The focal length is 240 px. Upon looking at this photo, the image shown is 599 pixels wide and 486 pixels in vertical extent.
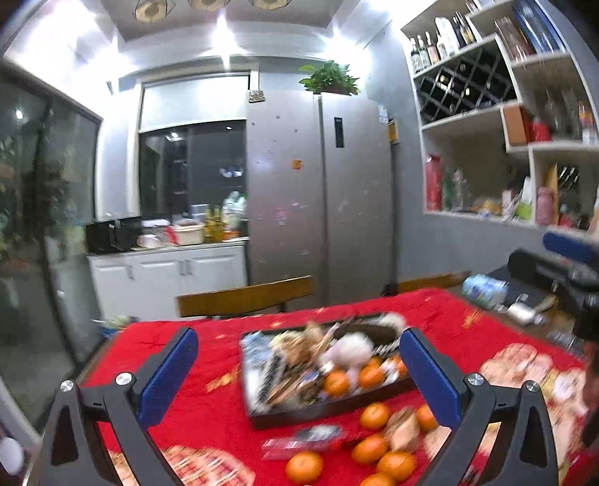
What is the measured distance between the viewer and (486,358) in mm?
319

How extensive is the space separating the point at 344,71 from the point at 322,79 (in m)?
0.180

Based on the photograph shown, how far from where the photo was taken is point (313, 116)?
125.6 centimetres

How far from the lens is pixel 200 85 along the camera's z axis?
176.0 centimetres

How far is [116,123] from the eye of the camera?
1.566m

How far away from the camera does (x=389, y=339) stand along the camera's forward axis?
0.356 m

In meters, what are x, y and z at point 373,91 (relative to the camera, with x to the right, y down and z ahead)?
(0.570, -1.202, 1.546)

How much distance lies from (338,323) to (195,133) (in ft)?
6.862

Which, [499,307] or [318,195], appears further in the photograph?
[318,195]

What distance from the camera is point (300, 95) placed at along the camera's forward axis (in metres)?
1.218

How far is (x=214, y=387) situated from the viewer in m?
0.319

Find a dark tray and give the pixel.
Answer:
(330,410)

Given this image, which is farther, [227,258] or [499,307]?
[227,258]

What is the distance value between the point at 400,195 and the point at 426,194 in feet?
0.781

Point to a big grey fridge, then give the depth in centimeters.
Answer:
(322, 201), 134.1 centimeters

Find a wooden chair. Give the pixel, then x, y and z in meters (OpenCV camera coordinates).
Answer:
[244, 297], at (-0.191, 0.185, 0.800)

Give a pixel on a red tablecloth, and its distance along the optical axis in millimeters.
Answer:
(213, 415), 259 millimeters

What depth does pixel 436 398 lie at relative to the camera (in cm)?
6.5

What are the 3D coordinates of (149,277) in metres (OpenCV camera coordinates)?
(-1.112, 0.242, 1.515)

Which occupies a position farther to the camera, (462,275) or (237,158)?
(237,158)

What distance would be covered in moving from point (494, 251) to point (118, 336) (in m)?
1.361
